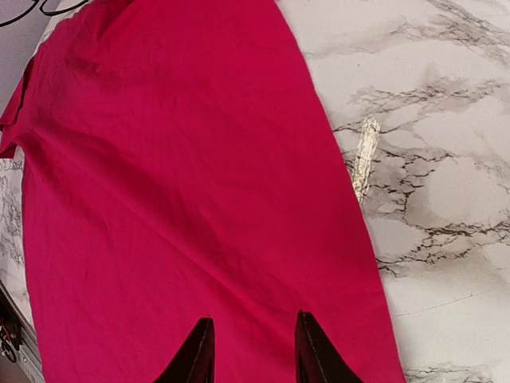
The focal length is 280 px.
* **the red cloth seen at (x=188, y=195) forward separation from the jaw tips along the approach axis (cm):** 12
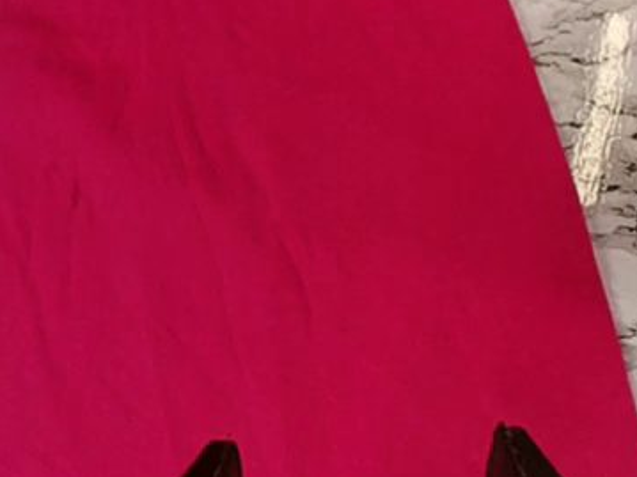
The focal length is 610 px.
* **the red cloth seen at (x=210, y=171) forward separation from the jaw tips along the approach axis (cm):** 13
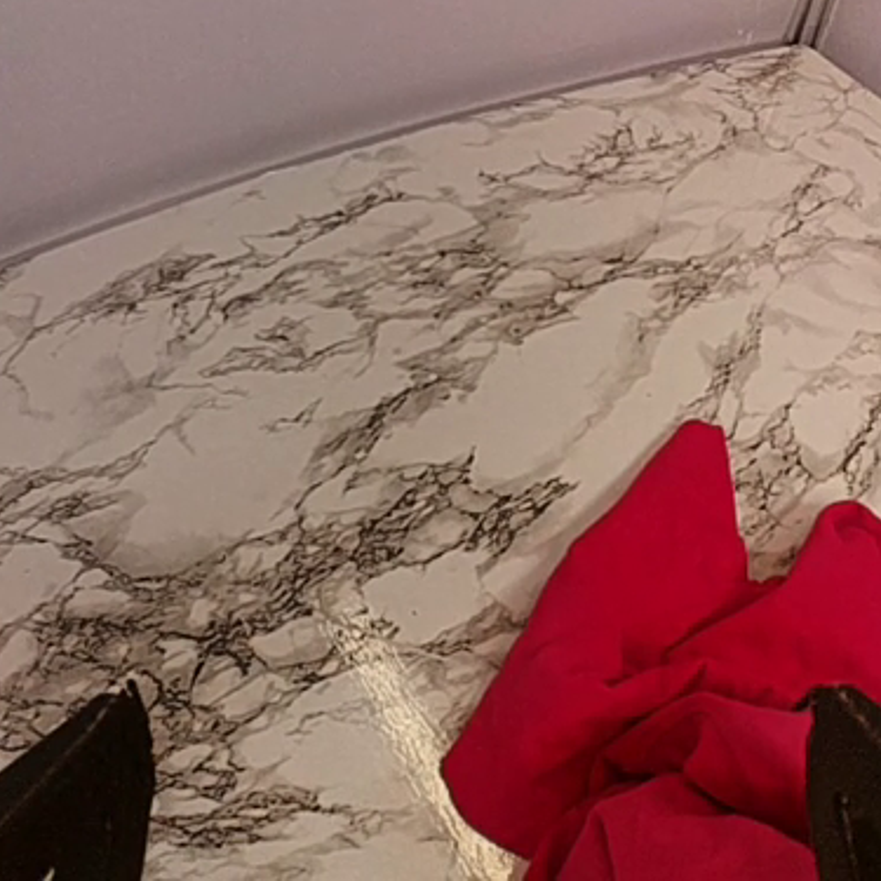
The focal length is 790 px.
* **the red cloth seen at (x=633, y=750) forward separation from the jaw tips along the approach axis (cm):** 13
